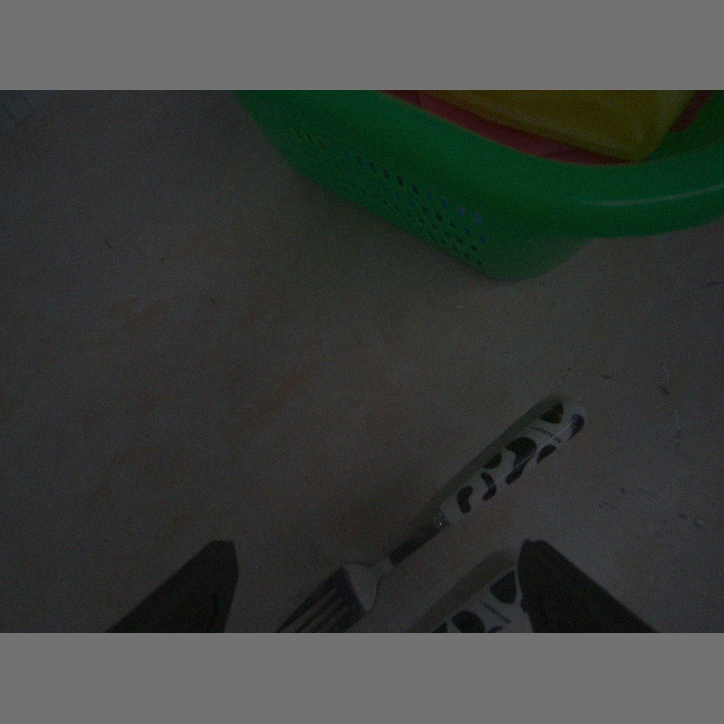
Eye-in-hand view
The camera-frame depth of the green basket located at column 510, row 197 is 7.9 centimeters.
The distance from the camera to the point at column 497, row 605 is 12.4 centimeters.
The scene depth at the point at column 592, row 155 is 12.3 centimeters.
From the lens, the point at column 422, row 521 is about 14.5 centimeters away.
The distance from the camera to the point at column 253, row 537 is 15.8 centimeters.
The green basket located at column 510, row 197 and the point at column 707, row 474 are 15.2 centimeters apart.
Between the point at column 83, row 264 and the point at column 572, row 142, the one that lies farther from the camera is the point at column 83, row 264.
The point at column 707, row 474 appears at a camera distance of 13.0 centimeters.
